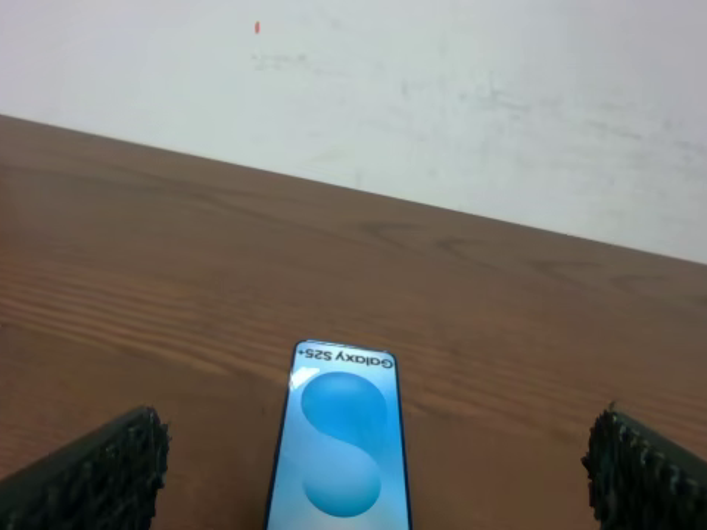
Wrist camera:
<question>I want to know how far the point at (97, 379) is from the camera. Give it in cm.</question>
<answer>30.8 cm</answer>
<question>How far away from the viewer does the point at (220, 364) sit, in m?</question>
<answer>0.333 m</answer>
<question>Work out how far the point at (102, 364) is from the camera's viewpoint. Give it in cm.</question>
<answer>31.7 cm</answer>
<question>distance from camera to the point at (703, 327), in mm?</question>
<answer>473 mm</answer>
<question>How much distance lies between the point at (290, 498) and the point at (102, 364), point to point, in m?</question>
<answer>0.157 m</answer>
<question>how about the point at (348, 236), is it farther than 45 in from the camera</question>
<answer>no</answer>
